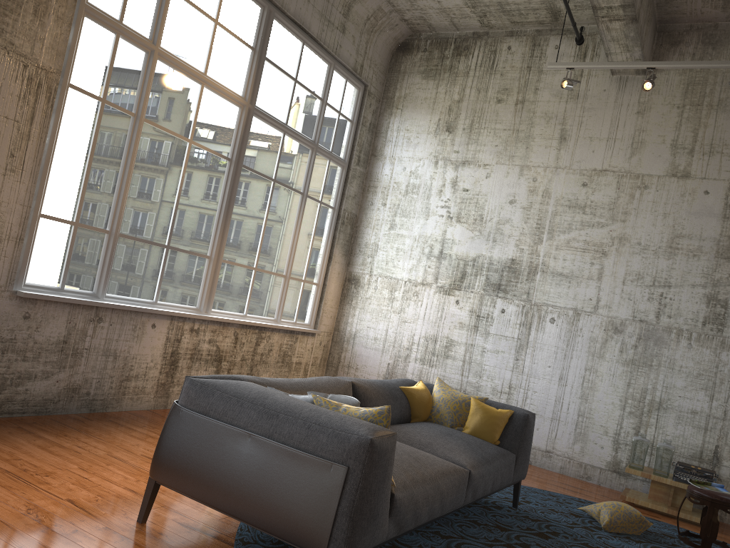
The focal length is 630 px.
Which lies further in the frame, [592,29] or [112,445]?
[592,29]

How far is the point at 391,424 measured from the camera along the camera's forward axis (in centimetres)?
479

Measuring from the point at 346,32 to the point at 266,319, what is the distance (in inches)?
146

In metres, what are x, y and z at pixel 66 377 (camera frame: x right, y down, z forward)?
(-2.47, 0.69, 5.24)

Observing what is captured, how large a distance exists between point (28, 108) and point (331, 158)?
13.5 ft

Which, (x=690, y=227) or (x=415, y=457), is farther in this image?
(x=690, y=227)

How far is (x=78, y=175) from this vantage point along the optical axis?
511 centimetres

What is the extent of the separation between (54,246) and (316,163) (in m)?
3.66

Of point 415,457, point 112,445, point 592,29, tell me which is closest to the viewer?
point 415,457

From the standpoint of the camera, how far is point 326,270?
8.51 meters

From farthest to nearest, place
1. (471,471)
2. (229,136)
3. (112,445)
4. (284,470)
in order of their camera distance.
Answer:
(229,136) > (112,445) > (471,471) > (284,470)

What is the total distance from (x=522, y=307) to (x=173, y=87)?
4.56 m

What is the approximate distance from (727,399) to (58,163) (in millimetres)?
6669

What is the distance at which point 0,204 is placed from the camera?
4533mm

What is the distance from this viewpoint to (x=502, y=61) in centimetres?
812

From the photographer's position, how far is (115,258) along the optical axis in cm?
555

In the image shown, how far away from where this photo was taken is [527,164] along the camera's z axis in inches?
307

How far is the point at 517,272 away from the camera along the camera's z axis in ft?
25.2

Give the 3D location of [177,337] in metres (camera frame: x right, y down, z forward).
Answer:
(-1.85, 0.42, 6.26)

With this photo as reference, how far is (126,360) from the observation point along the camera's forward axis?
5.75 metres

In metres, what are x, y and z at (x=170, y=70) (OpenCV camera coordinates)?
(-1.77, -2.03, 5.72)

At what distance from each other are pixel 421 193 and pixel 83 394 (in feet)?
16.1

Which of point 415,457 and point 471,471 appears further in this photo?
point 471,471
